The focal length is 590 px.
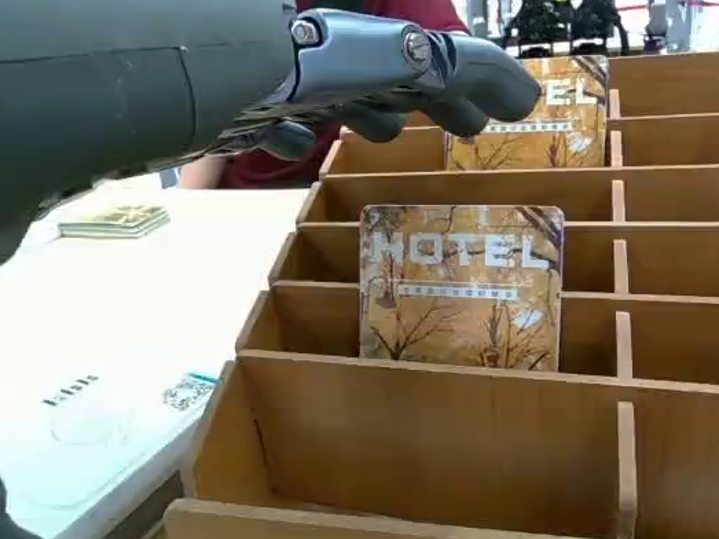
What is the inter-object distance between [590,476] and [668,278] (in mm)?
58

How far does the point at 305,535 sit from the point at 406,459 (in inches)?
1.61

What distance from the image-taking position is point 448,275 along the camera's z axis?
0.155 m

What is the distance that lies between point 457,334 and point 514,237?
0.097 ft

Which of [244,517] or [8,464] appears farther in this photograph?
[8,464]

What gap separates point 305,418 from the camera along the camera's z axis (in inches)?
6.14

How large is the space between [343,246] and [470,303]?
53 millimetres

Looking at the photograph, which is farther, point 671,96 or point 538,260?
point 671,96

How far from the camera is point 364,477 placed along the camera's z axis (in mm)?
158

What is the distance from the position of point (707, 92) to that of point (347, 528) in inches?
7.41

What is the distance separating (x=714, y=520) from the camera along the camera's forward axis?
12.9 cm

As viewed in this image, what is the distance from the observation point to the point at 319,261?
0.195 meters

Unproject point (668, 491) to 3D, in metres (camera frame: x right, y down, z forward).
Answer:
(0.071, 0.051, 0.130)

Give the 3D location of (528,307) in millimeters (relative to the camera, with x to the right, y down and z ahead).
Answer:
(43, 10, 148)

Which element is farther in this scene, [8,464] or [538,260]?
[8,464]

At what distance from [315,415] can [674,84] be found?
0.166 meters

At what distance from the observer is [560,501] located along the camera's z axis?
0.462 feet

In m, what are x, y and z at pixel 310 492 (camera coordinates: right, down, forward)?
(-0.014, 0.064, 0.167)

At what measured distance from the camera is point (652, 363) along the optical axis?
14.3cm

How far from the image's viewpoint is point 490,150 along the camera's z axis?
0.201 meters

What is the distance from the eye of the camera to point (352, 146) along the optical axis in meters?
0.225
